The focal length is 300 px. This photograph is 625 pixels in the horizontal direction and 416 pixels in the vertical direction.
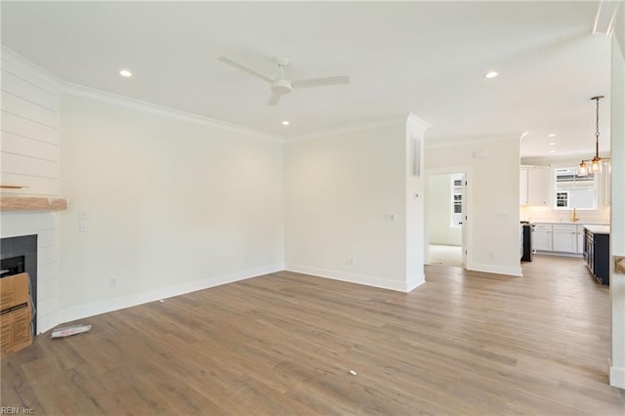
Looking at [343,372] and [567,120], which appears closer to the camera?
[343,372]

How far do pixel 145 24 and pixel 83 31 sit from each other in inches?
22.5

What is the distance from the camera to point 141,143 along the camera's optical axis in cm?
418

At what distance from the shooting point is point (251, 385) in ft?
7.59

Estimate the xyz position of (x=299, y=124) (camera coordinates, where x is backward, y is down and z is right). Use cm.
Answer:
(-527, -148, -23)

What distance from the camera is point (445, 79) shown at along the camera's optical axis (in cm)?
335

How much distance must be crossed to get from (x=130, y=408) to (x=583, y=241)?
9.98m

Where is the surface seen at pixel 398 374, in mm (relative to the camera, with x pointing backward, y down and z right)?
(-2447, 1374, 713)

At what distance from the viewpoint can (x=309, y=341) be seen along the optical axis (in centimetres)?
305

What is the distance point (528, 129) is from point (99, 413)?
7.07 meters

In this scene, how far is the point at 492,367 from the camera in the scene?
254 centimetres

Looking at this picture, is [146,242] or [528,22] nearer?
[528,22]

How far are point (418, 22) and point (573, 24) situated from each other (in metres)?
1.23

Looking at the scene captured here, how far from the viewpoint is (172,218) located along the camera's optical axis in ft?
14.8

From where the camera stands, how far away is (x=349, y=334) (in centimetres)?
321

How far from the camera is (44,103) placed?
326cm

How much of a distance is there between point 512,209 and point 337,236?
3537mm

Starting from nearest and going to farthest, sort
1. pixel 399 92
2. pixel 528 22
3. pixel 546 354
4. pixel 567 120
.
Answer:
pixel 528 22, pixel 546 354, pixel 399 92, pixel 567 120

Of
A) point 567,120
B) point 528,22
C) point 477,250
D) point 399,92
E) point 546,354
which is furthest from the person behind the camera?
point 477,250

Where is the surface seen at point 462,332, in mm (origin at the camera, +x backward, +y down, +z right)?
(-3238, 1360, 1637)

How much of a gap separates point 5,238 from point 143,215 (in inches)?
57.8

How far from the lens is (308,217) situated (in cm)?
602

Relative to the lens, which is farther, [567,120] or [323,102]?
[567,120]
